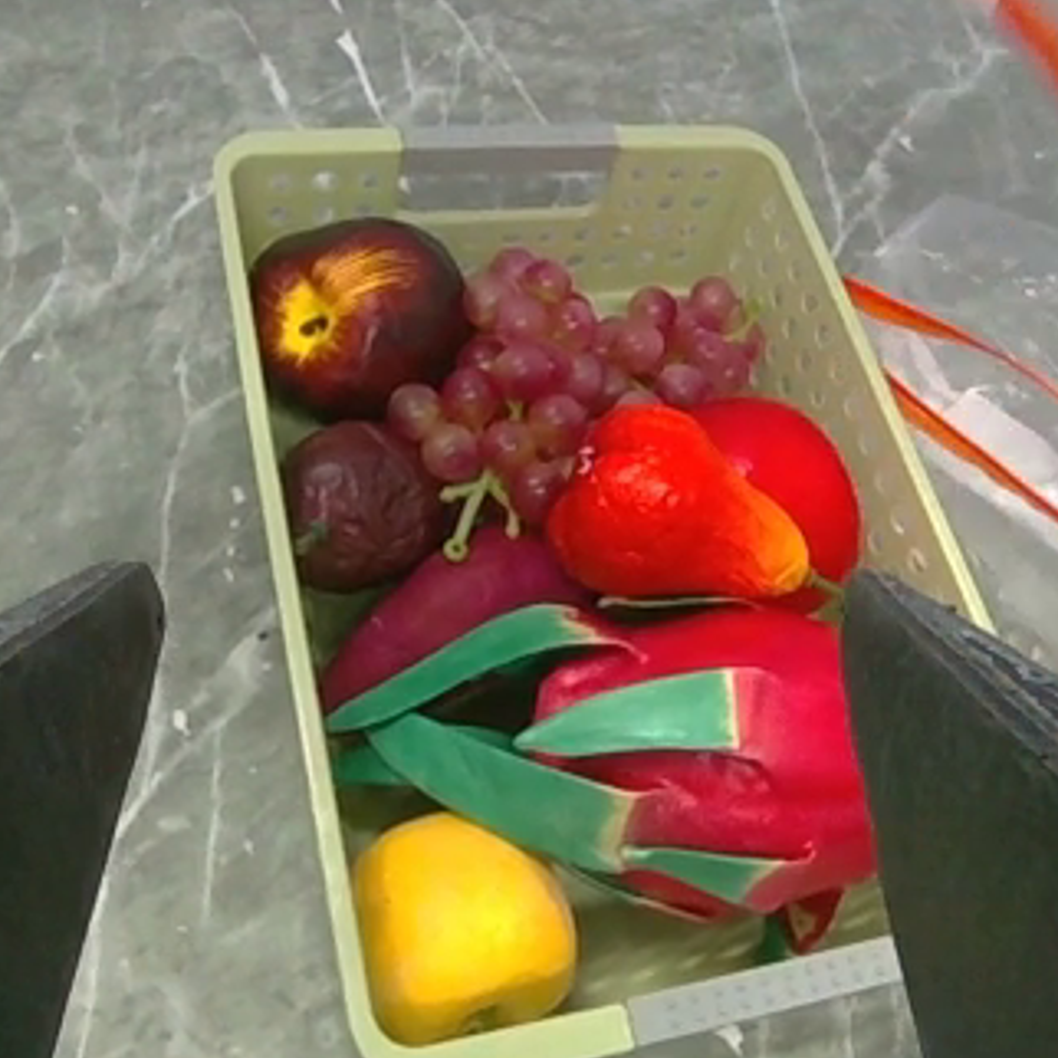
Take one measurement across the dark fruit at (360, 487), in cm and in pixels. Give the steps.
Physical size ≈ 5.0 cm
Opposite edges: (348, 425), (379, 583)
Size in pixels = √((379 − 348)² + (583 − 425)²) = 161 px
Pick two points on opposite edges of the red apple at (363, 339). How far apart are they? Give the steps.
Physical size ≈ 6.5 cm
Opposite edges: (349, 220), (373, 415)
Size in pixels = √((373 − 349)² + (415 − 220)²) = 196 px
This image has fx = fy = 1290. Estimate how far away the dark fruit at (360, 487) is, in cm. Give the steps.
Distance from the camera = focal length × physical size / size in pixels = 1290 × 5.0 / 161 = 40.1 cm
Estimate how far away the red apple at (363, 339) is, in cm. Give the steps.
Distance from the camera = focal length × physical size / size in pixels = 1290 × 6.5 / 196 = 42.8 cm
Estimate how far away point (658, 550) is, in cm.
35.9
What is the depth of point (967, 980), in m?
0.105
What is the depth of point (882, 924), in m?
0.405
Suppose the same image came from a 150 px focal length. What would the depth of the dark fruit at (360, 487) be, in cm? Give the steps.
Distance from the camera = focal length × physical size / size in pixels = 150 × 5.0 / 161 = 4.7 cm
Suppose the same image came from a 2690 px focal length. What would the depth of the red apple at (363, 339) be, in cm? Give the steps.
Distance from the camera = focal length × physical size / size in pixels = 2690 × 6.5 / 196 = 89.2 cm
